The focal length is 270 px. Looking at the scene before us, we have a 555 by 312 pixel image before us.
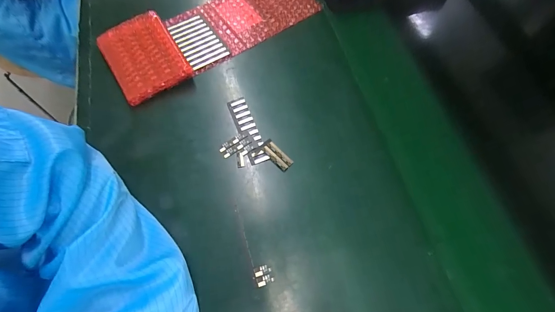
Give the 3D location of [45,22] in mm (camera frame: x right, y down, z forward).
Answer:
(-496, -286, 587)

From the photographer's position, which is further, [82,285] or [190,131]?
[190,131]

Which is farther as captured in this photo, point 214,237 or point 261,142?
point 261,142

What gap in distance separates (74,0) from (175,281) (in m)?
0.690

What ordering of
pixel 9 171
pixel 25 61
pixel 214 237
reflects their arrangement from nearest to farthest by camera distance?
1. pixel 9 171
2. pixel 214 237
3. pixel 25 61

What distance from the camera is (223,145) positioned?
0.348m

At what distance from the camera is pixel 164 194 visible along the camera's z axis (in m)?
0.323

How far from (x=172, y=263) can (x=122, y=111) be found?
9.11 inches

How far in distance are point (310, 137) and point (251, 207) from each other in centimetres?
11.4

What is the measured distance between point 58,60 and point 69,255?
0.619 meters

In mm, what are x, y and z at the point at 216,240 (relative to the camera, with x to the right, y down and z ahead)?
(-68, 94, 305)

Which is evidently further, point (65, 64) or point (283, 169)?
point (65, 64)

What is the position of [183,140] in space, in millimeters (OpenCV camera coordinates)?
(-119, -19, 347)

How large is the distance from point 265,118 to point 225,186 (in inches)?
4.06

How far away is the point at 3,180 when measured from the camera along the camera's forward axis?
0.207 metres

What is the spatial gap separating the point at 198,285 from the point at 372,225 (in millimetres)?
202

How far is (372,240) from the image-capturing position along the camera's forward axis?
0.314 meters

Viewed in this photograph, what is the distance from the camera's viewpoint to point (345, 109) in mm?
374

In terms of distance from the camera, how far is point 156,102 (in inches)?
15.05

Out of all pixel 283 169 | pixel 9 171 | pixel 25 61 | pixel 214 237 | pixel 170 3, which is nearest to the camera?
pixel 9 171

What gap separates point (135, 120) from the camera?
1.220ft

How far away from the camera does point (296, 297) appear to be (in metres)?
0.291

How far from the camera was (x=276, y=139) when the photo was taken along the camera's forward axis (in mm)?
353
